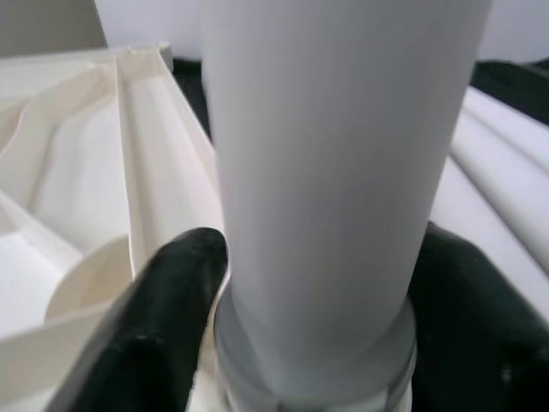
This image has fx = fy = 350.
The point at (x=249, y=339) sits 66 mm from the camera.
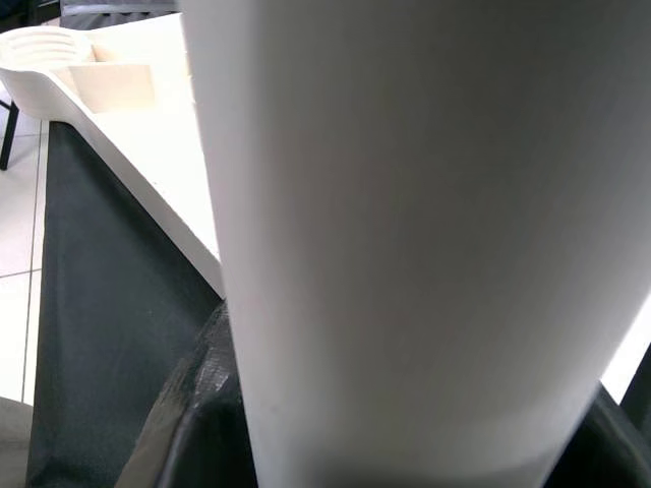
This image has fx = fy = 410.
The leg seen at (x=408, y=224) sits 45 mm from the camera.
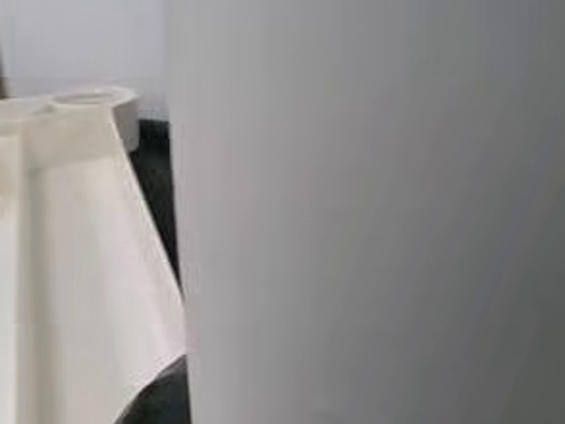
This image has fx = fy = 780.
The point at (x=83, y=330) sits 320 mm from the camera.
